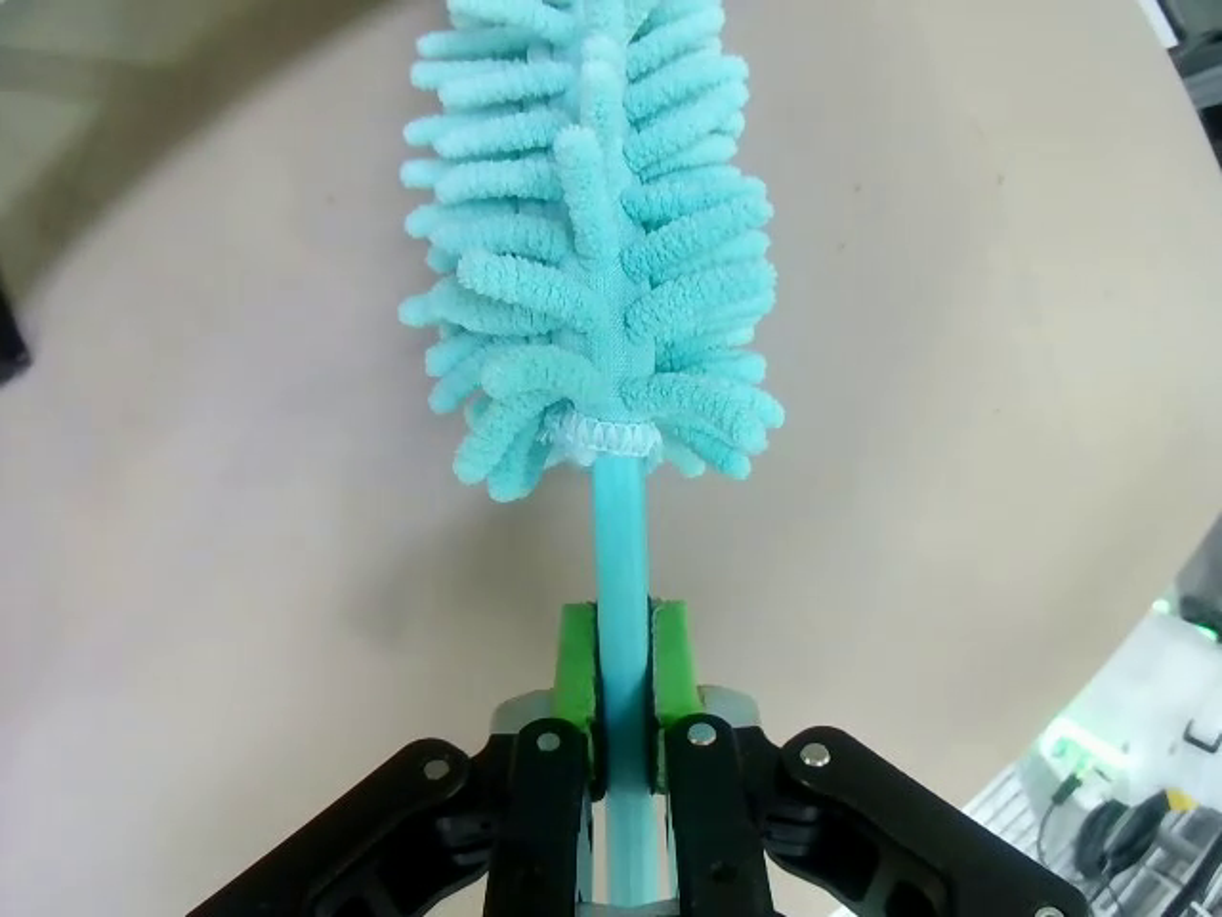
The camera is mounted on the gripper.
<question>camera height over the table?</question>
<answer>Roughly 23.4 centimetres</answer>
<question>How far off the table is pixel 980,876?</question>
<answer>Roughly 18.0 centimetres</answer>
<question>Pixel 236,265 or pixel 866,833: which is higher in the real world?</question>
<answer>Pixel 866,833</answer>
